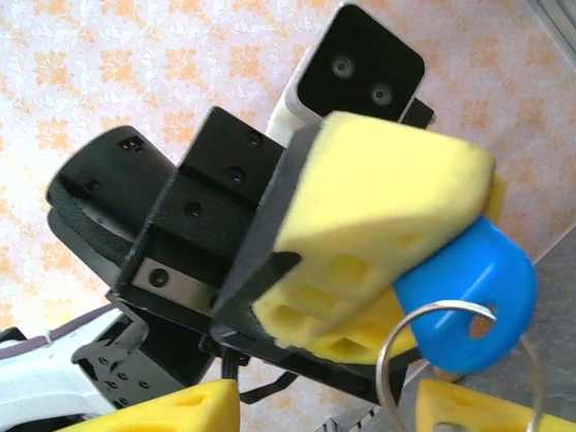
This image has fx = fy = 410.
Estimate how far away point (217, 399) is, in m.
0.081
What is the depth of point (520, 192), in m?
0.688
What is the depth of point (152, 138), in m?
0.624
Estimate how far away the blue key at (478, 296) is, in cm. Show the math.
Real span ≈ 2.1 cm
Edges: (417, 342), (529, 259)
Apparent span = √((529 − 417)² + (342 − 259)²) = 139 px
Distance from the camera = focal length × real span ÷ apparent span = 410 × 2.1 ÷ 139 = 6.2 cm
